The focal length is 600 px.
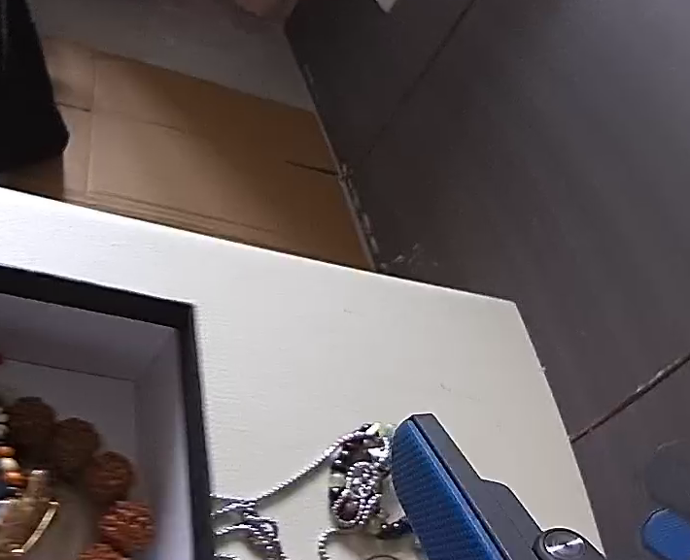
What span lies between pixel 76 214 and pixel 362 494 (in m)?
0.193

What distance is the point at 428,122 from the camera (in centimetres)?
110.1

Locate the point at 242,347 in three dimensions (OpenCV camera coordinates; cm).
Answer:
(-4.9, 3.3, 28.4)

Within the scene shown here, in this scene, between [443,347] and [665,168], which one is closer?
[443,347]

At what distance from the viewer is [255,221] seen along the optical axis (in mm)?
1058

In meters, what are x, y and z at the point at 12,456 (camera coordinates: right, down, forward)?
(-0.104, 0.059, 0.165)

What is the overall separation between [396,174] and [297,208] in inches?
8.06

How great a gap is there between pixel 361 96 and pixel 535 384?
1.018 metres

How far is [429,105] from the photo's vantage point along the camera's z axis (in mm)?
1105

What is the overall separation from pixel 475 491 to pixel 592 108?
0.830 meters

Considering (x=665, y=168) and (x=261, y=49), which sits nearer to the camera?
(x=665, y=168)

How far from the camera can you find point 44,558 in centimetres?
16.0

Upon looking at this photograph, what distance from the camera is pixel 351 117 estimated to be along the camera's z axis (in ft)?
4.333

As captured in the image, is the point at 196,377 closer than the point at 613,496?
Yes

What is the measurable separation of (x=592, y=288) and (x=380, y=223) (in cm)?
50.6

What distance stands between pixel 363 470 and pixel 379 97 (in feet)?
3.550

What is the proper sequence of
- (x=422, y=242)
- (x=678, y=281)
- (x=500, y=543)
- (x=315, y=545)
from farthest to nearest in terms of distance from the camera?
(x=422, y=242) > (x=678, y=281) > (x=315, y=545) > (x=500, y=543)

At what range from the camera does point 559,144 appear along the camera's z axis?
0.840 meters

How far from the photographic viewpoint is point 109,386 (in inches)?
8.79

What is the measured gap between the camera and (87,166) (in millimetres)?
910

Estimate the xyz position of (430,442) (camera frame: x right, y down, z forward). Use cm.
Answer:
(1.7, 2.9, 10.7)

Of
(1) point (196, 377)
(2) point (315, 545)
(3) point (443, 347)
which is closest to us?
(1) point (196, 377)

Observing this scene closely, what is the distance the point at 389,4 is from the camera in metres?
1.243
